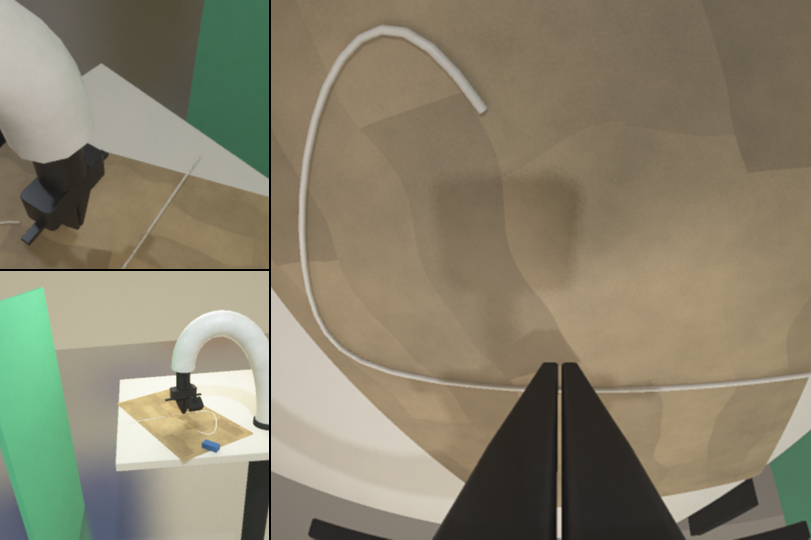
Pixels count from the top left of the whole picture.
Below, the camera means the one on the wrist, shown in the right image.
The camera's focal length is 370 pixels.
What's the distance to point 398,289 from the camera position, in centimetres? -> From where the picture was taken, point 398,289 is about 15.5 cm away.
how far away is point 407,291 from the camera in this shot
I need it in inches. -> The z-distance from the camera to point 407,291 is 6.1 in.
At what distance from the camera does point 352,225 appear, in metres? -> Point 352,225 sits 0.136 m from the camera.
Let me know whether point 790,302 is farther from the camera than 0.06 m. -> Yes
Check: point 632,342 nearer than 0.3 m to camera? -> Yes
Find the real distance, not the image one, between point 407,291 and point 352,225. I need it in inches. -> The Euclidean distance from point 407,291 to point 352,225 measures 1.5 in.
